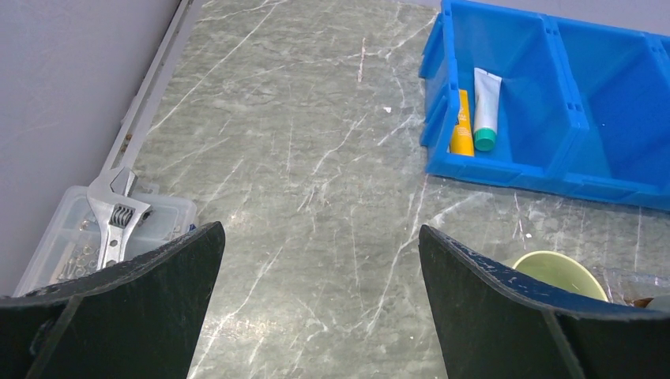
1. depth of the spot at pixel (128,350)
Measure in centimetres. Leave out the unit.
8.1
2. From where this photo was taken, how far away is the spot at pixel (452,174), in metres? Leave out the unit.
0.436
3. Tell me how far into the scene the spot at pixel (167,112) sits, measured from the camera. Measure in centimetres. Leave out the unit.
46.7
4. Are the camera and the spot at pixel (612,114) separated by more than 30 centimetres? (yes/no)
yes
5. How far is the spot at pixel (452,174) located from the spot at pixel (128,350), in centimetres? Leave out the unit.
41.2
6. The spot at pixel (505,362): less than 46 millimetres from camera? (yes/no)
no
